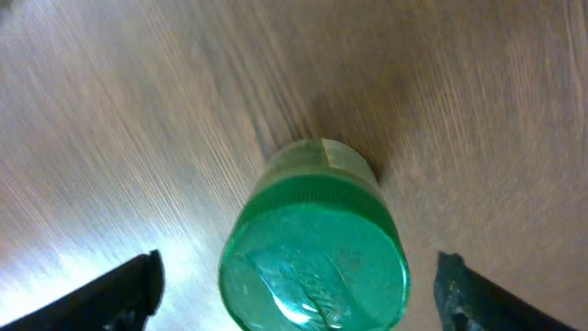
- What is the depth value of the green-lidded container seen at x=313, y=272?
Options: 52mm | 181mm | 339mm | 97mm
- 97mm
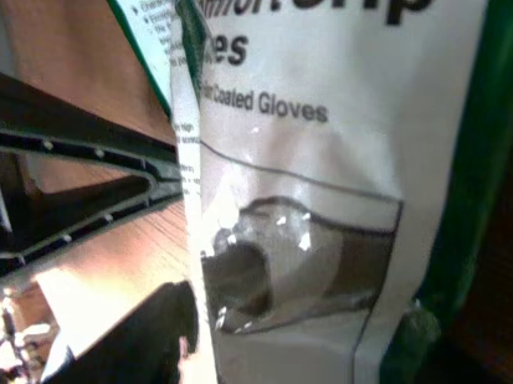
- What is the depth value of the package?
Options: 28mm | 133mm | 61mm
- 61mm
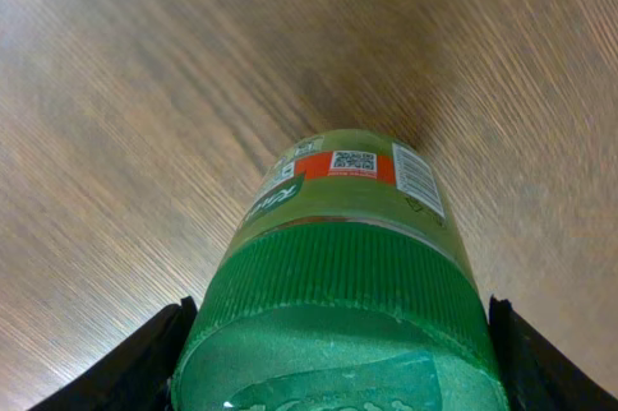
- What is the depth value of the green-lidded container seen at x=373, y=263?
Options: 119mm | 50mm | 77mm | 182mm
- 77mm
